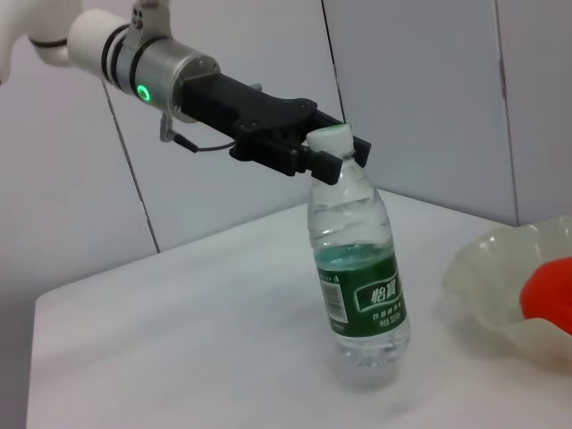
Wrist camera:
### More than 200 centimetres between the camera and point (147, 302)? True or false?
False

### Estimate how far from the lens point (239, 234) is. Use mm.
It's 921 millimetres away.

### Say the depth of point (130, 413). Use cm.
The depth is 49.8 centimetres.

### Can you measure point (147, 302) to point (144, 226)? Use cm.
Estimated: 20.4 centimetres.

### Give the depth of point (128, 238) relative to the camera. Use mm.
Around 896 millimetres.

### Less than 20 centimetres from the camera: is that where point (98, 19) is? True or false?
False

